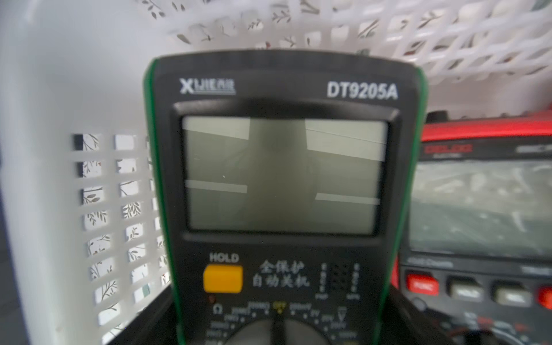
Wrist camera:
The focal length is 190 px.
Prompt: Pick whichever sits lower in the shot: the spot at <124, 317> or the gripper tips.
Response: The spot at <124, 317> is lower in the shot.

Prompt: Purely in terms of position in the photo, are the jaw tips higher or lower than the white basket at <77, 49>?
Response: In the photo, the jaw tips appear lower than the white basket at <77, 49>.

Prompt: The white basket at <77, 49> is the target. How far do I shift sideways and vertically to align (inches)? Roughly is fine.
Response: Adjust 3 inches left and 4 inches up.

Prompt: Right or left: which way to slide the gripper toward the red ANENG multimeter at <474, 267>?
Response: Right, as far as I can tell.

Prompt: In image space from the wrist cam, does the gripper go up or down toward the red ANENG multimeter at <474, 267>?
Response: That's a move up.

